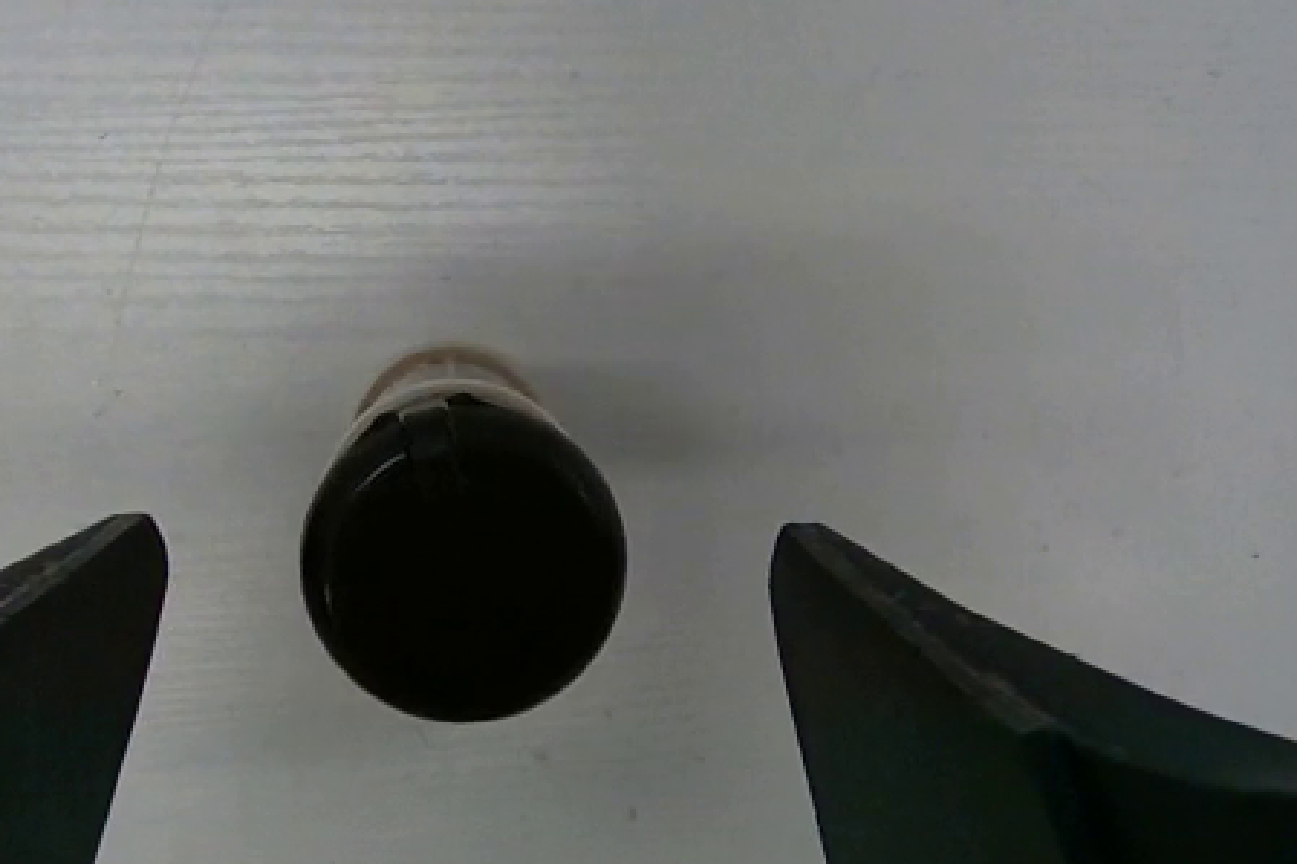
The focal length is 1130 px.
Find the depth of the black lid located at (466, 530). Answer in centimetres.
13.1

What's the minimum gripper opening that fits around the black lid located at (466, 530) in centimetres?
3.9

